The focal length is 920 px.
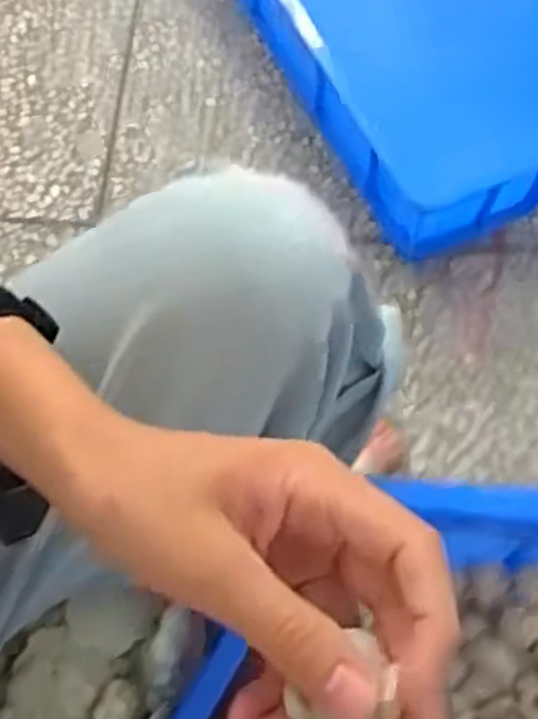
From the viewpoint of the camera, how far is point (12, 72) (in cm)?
99.1

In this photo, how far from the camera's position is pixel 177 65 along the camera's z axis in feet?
3.25

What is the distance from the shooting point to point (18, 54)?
39.62 inches

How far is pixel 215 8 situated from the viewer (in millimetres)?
1023

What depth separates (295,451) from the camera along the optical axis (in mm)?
284

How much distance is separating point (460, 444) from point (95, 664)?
0.40 m

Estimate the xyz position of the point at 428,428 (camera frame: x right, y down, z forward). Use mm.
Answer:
(143, 59, 851)

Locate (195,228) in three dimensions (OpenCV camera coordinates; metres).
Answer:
(-0.035, -0.062, 0.429)

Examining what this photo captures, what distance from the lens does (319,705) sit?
26.3cm

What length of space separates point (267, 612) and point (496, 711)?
0.41m

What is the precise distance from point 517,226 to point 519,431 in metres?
0.20

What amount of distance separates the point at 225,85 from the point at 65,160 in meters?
0.20

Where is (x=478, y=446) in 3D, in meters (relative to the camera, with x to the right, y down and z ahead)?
(0.186, 0.074, 0.847)

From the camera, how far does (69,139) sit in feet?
3.11

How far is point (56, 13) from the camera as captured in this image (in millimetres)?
1026

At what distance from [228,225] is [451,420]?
1.569ft

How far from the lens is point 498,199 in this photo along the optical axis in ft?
2.85

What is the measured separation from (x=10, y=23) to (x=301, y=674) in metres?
0.95
